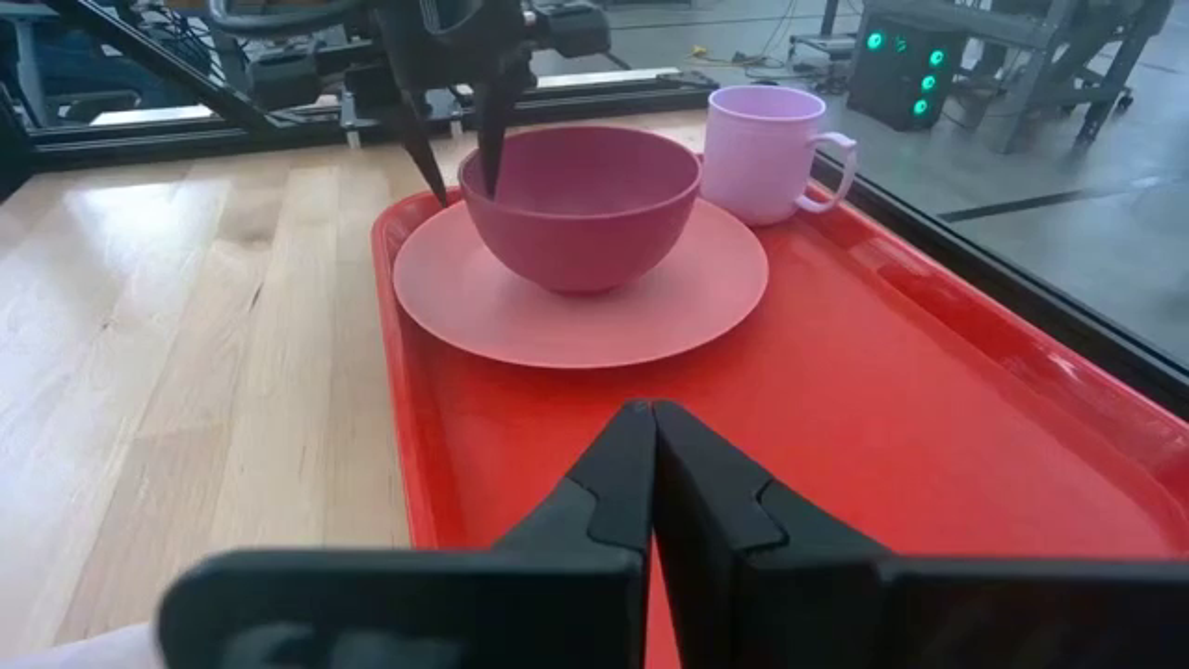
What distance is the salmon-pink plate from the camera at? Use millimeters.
I'd estimate 389 mm.
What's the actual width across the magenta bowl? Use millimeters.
129 mm, roughly.
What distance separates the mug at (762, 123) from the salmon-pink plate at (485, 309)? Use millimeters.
Straight line: 240 mm.
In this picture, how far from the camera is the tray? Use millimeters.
The depth is 324 mm.
